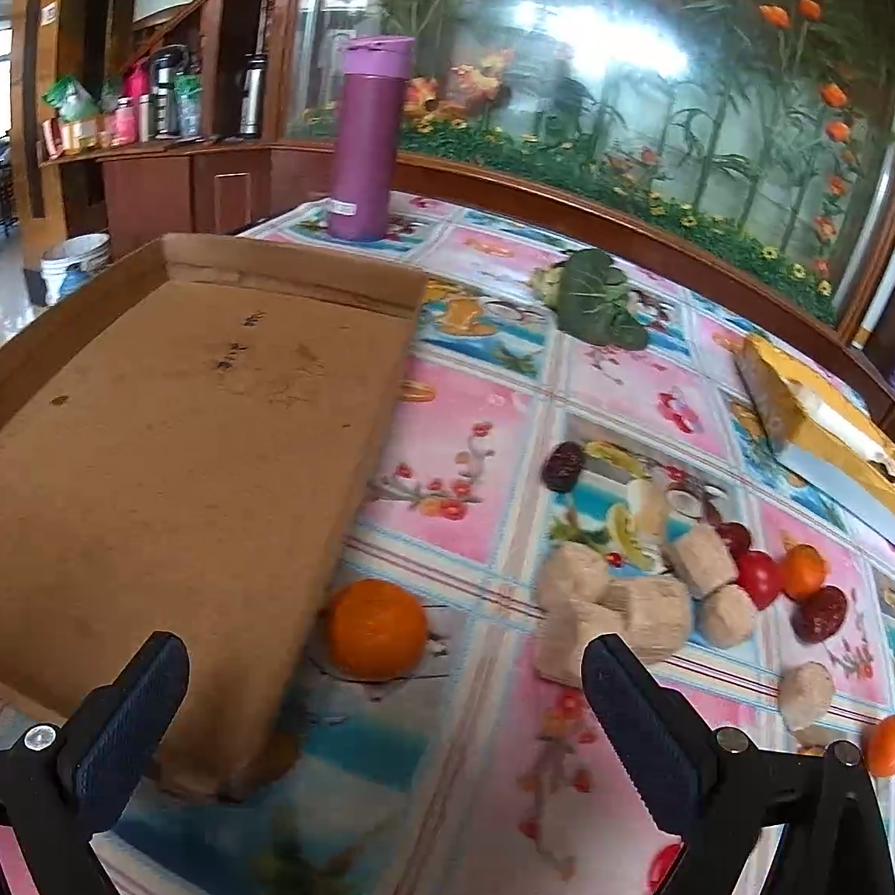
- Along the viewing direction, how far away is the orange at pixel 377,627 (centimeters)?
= 13.7
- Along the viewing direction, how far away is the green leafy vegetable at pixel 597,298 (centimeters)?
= 33.0
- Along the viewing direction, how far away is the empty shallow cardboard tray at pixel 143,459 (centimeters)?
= 19.3
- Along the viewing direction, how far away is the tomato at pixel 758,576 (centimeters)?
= 17.0
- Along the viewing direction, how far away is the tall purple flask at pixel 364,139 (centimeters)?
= 34.9
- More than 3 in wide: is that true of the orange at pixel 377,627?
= nope
